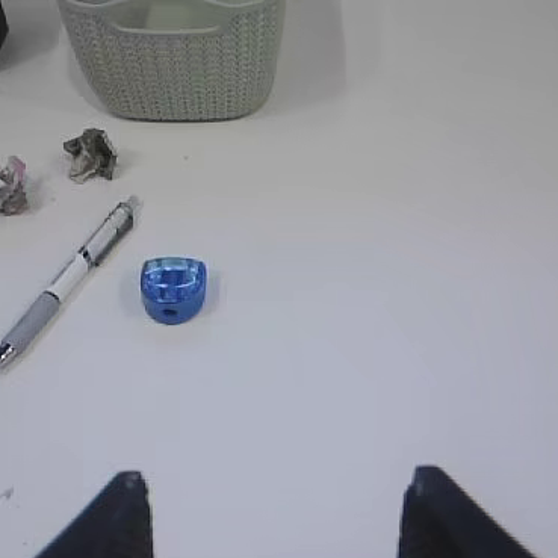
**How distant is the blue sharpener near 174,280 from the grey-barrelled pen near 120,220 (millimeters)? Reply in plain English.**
It comes to 69 mm.

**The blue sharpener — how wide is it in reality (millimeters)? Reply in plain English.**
35 mm, roughly.

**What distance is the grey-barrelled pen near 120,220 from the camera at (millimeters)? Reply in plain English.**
465 mm.

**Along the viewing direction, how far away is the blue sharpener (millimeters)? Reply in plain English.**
Looks like 425 mm.

